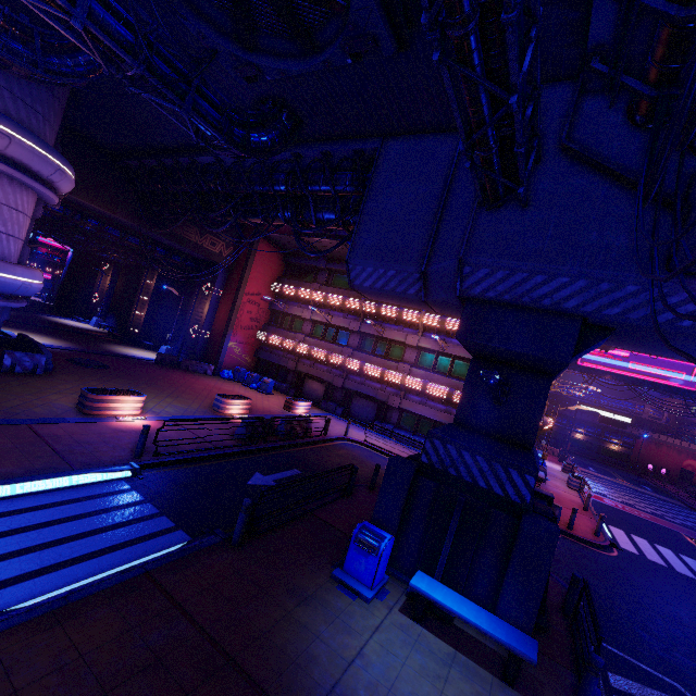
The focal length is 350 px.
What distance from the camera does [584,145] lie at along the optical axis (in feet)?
25.7

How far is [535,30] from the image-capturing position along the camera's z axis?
17.1ft

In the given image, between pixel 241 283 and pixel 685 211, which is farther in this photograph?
pixel 241 283

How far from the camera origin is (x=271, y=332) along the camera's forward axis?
32375mm

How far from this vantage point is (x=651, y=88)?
6.51 meters

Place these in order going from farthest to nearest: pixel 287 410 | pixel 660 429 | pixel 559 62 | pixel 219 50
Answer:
pixel 660 429
pixel 287 410
pixel 219 50
pixel 559 62

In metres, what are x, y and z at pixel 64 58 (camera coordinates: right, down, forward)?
(-8.63, -8.83, 10.60)

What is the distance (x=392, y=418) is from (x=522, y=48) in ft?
75.0

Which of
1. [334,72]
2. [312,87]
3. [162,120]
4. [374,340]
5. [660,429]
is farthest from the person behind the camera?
[660,429]

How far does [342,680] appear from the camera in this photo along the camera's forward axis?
5.57m

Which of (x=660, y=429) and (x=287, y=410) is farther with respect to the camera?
(x=660, y=429)

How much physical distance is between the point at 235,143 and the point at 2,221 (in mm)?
9678

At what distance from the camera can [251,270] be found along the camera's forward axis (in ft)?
99.0

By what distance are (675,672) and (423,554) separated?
6.87m

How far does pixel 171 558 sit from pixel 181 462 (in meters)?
5.20

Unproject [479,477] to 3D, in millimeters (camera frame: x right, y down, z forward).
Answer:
(3242, 3215, 8609)

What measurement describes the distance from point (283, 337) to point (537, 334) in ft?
81.2

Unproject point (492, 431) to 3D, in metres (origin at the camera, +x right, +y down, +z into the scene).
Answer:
(3.73, 2.15, 9.00)

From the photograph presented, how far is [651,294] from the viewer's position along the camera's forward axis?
3.93 meters

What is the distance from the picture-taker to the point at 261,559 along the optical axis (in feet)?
25.9

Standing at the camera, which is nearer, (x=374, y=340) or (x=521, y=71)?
(x=521, y=71)

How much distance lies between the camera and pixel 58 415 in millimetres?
12328

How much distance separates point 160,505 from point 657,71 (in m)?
14.2
